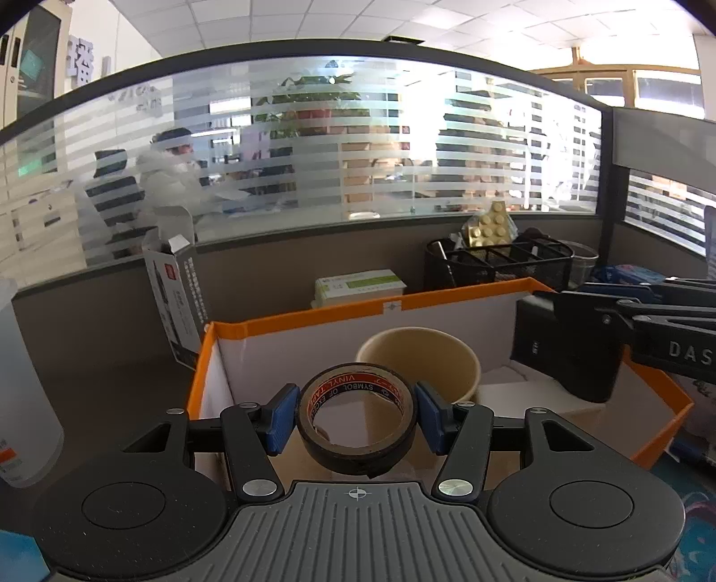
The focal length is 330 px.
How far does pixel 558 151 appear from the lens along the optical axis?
1.344ft

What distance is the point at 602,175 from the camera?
0.452 metres

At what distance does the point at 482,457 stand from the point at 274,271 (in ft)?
1.088

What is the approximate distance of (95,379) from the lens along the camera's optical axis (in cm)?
31.8

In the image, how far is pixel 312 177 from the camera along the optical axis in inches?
13.39

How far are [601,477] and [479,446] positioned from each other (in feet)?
0.108

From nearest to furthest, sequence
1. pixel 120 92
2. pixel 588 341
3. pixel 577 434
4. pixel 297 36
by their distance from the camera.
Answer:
1. pixel 577 434
2. pixel 588 341
3. pixel 120 92
4. pixel 297 36

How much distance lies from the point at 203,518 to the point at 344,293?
0.312 m

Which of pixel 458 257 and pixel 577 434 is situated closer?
pixel 577 434

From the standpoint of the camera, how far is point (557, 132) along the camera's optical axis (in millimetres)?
394

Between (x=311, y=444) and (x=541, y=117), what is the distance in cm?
50.8

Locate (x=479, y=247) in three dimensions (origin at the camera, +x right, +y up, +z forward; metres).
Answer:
(0.147, 0.075, 0.386)

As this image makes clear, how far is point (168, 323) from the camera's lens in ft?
1.066

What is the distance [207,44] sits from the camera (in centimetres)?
282.2

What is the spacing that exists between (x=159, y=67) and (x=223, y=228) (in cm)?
20.2

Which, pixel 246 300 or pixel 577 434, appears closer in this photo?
pixel 577 434

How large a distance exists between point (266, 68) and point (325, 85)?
6.6 centimetres

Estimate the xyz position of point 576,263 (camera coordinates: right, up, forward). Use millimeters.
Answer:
(318, 66, 412)

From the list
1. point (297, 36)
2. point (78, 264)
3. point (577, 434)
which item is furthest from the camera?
point (297, 36)

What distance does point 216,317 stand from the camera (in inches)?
14.48

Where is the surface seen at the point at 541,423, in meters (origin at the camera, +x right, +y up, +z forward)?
(0.052, -0.033, 0.081)

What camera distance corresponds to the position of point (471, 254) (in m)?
0.385

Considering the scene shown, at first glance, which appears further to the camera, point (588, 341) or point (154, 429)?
point (588, 341)
